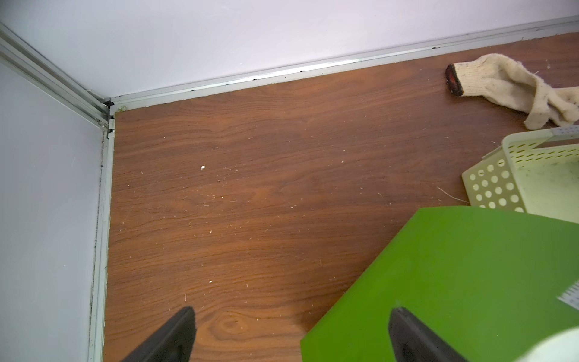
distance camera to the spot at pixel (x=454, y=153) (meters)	0.340
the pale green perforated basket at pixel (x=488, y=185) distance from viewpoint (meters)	0.280
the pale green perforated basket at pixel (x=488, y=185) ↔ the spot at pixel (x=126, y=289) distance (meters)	0.550
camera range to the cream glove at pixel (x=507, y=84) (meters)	0.353
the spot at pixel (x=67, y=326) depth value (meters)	0.297
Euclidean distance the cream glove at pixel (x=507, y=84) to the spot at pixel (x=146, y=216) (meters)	0.656
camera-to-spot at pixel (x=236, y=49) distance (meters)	0.365
